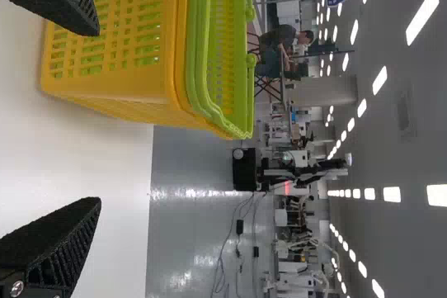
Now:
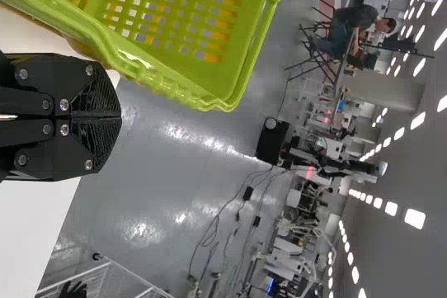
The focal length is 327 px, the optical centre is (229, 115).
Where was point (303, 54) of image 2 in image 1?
hidden
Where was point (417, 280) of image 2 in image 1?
[415, 248]
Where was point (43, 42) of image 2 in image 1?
[112, 139]
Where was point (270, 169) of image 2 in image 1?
[251, 196]
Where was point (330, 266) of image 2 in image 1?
[337, 270]
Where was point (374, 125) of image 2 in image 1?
[327, 124]
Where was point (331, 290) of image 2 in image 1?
[346, 294]
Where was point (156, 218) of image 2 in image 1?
[167, 279]
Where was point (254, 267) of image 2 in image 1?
out of view
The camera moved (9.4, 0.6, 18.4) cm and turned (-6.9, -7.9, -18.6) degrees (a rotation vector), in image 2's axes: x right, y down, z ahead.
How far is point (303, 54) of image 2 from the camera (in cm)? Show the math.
Same point in image 1: hidden, so can't triangulate
Estimated depth ≈ 539.8 cm
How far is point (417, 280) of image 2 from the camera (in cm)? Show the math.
Same point in image 1: (415, 248)
Lens distortion: small
Without the rotation = (415, 248) rotated by (6.9, 7.9, 18.6) degrees = (418, 273)
Parallax in y = 273 - 280 = -7 px, too small to triangulate
Estimated depth ≈ 477.2 cm
